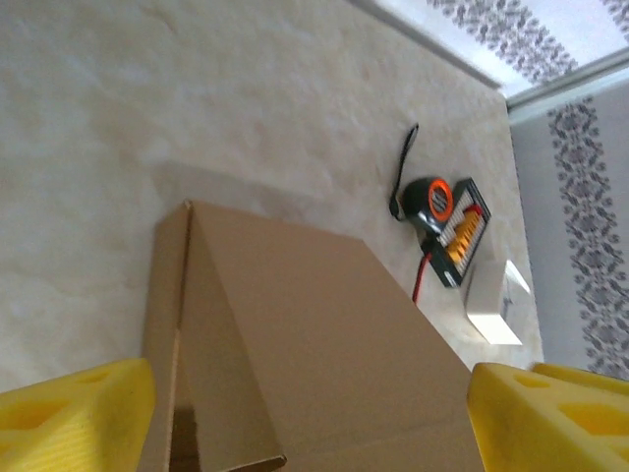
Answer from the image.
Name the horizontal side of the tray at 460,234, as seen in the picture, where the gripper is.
Left

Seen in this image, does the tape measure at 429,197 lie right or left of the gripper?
Right

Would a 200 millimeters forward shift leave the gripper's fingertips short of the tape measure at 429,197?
Yes

